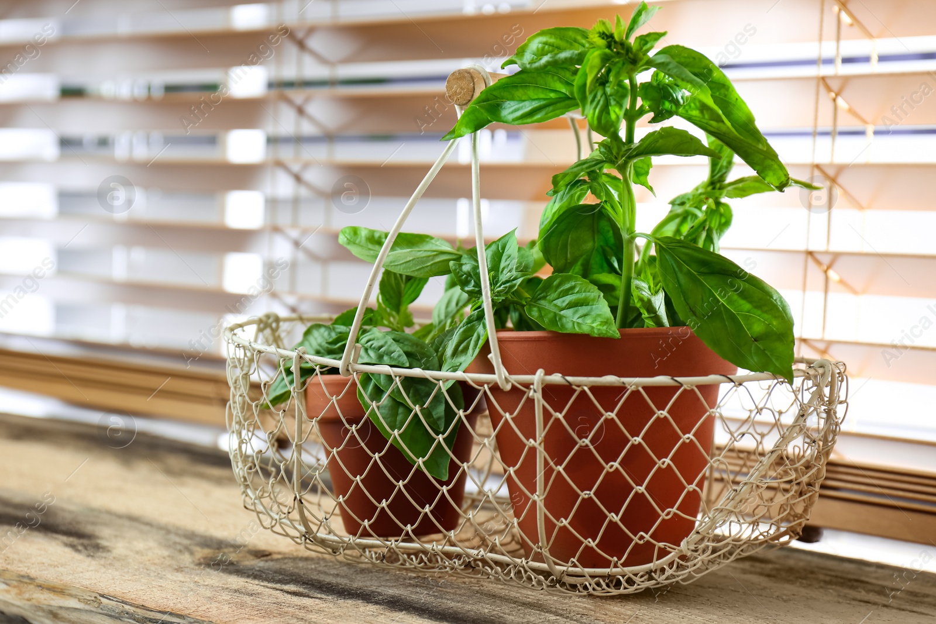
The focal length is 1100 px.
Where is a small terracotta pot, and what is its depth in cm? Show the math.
Pixel: (606, 441)
Edge pixels: (605, 567), (608, 338)
Span in the image = sqrt((608 - 605)^2 + (567 - 338)^2) = 229 px
Actual span: about 11.3 cm
Distance from the camera = focal length * actual span / span in the image = 1100 * 11.3 / 229 = 54.3 cm
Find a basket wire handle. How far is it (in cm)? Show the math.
Pixel: (484, 255)
Edge pixels: (470, 65), (503, 390)
Span in the image = sqrt((503 - 470)^2 + (390 - 65)^2) = 327 px
Actual span: about 15.5 cm
Distance from the camera = focal length * actual span / span in the image = 1100 * 15.5 / 327 = 52.1 cm
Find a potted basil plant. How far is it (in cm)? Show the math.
Pixel: (382, 417)
Edge pixels: (382, 274), (416, 533)
Span in the image = sqrt((416 - 382)^2 + (533 - 274)^2) = 261 px
Actual span: about 14.2 cm
Distance from the camera = focal length * actual span / span in the image = 1100 * 14.2 / 261 = 59.8 cm
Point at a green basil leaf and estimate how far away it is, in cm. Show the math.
Pixel: (728, 308)
Edge pixels: (654, 240), (791, 366)
Span in the image = sqrt((791 - 654)^2 + (366 - 240)^2) = 186 px
Actual span: about 8.7 cm
Distance from the camera = focal length * actual span / span in the image = 1100 * 8.7 / 186 = 51.5 cm
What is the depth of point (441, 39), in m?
0.810
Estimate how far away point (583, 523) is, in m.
0.550
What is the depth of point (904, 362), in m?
0.663
